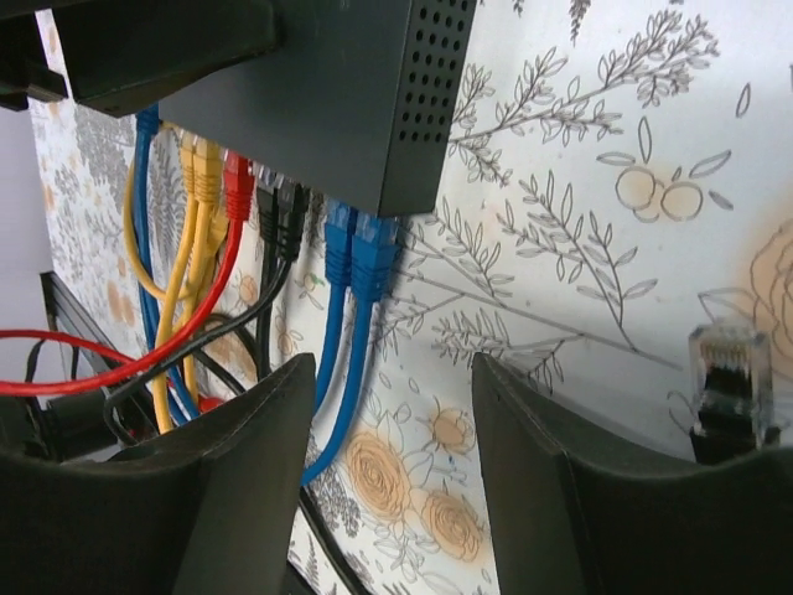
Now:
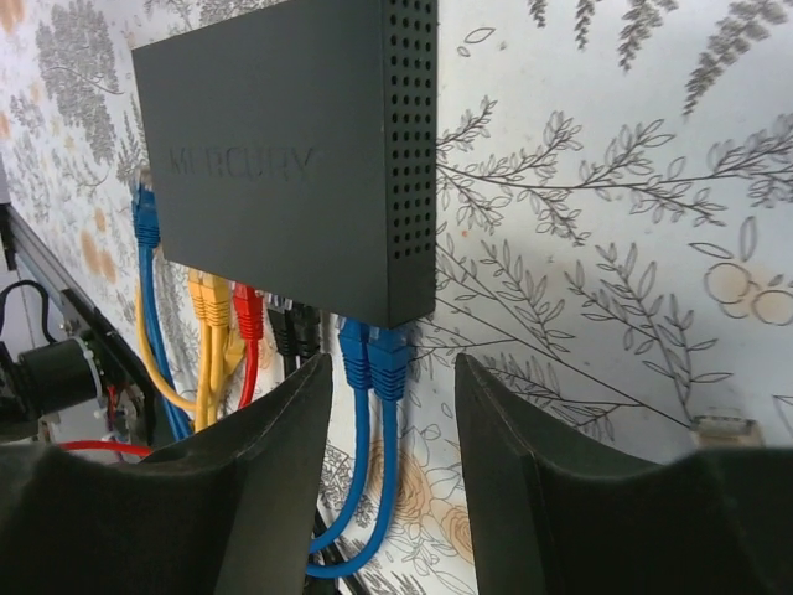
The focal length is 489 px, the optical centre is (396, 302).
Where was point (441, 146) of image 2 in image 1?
hidden
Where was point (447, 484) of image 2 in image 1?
[423, 467]
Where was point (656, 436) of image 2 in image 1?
[601, 367]
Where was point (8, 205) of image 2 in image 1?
[51, 272]
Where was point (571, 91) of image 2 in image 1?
[479, 43]
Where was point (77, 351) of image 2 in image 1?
[101, 399]
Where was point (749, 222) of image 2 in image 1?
[643, 123]
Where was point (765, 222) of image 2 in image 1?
[655, 120]
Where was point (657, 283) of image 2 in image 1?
[575, 204]
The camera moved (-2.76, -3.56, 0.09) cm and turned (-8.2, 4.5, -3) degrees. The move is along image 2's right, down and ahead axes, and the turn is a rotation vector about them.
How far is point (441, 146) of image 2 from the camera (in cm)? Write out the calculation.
Match in image 1: hidden, so can't triangulate
Depth ~ 15.3 cm
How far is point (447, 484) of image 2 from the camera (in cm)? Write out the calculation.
Match in image 1: (423, 467)
Lens distortion: small
Corrected for the turn = (423, 467) rotated by (8.2, -4.5, 3) degrees = (378, 392)
Shift in y = 392 - 484 = -92 px
Pixels from centre = 392 - 302 = 90 px
Depth = (focal length * move down - pixels from centre * move ahead) / shift = (489 * (-3.56) - 90 * 0.09) / (-92) = (-1740.84 - 8.1) / (-92) = -1748.94 / (-92) = 19.0 cm
